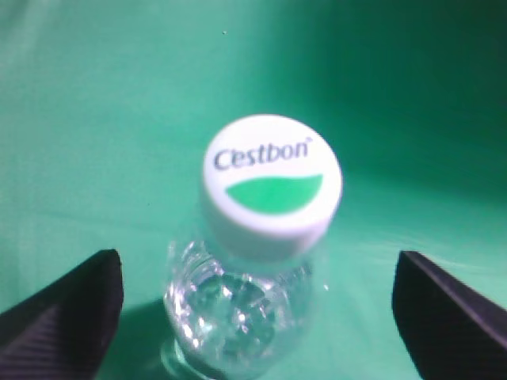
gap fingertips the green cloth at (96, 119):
24.4 centimetres
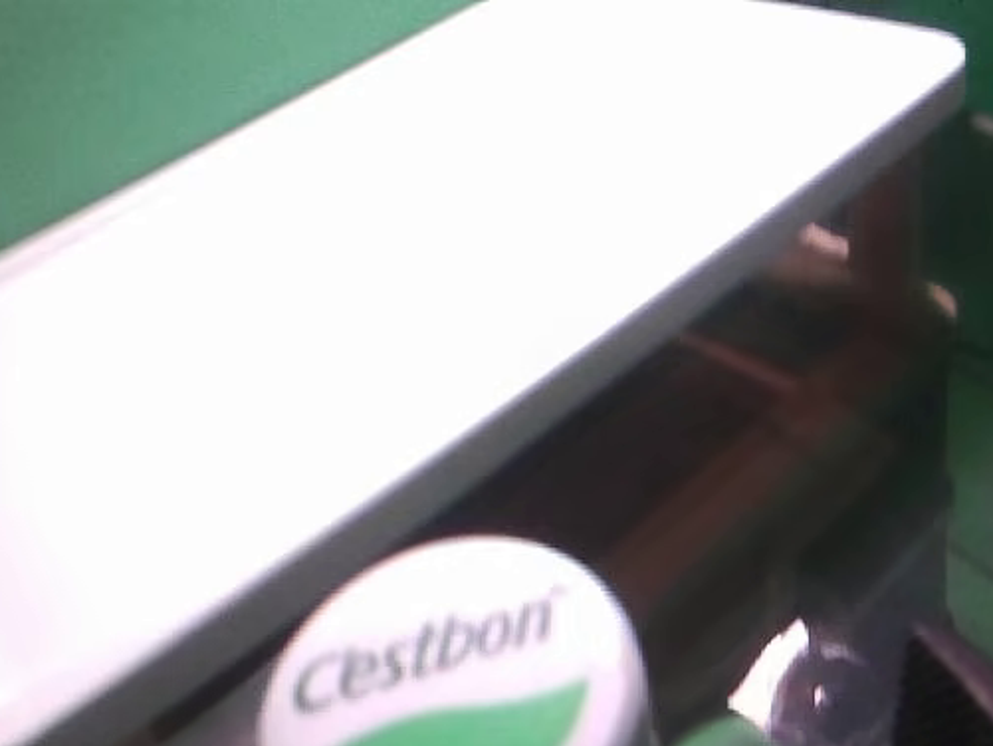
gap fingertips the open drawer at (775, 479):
21.8 centimetres
